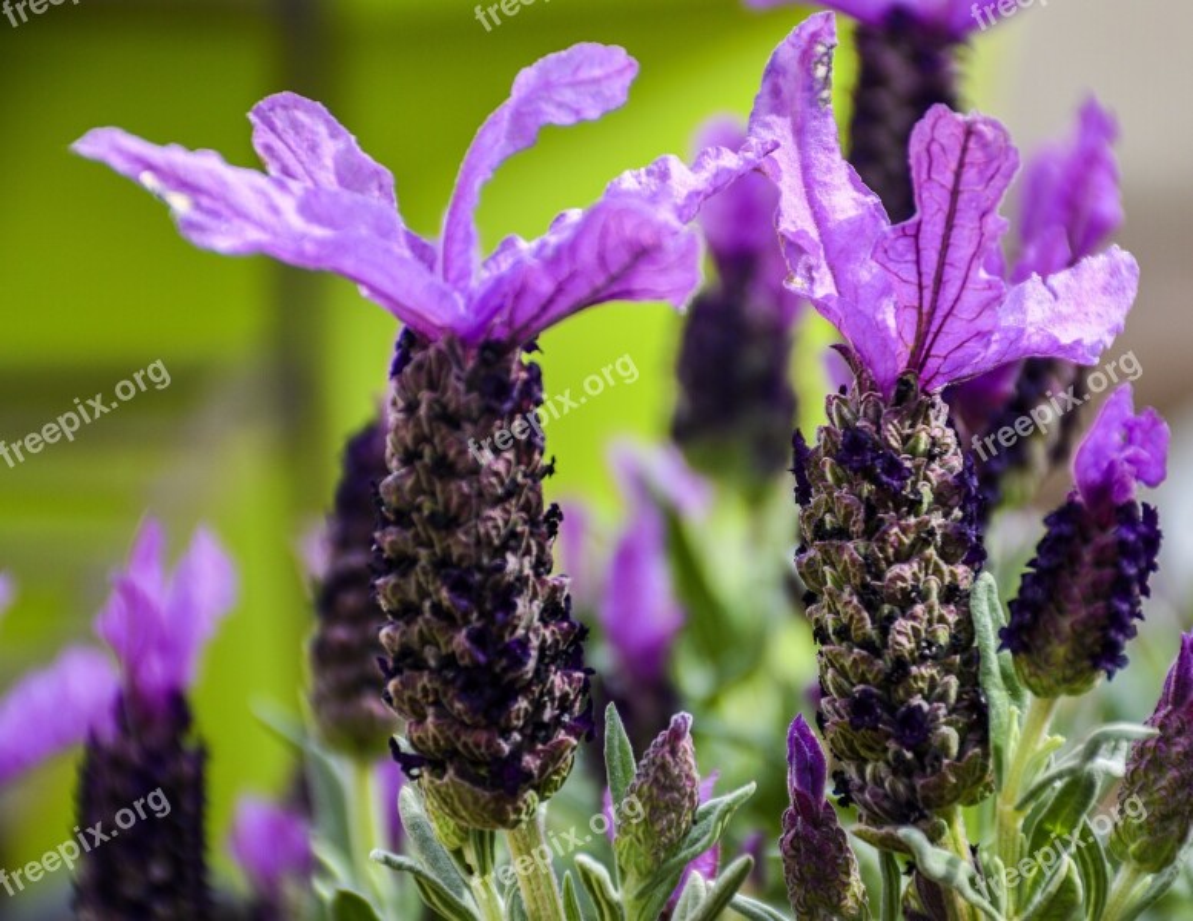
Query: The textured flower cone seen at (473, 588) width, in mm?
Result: 11 millimetres
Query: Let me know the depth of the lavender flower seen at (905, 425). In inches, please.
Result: 5 inches
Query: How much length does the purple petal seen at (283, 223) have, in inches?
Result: 1 inch
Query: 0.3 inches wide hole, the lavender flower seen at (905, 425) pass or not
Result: no
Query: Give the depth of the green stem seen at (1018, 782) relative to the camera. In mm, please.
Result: 145 millimetres
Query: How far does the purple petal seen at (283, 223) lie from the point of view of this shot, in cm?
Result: 13 centimetres
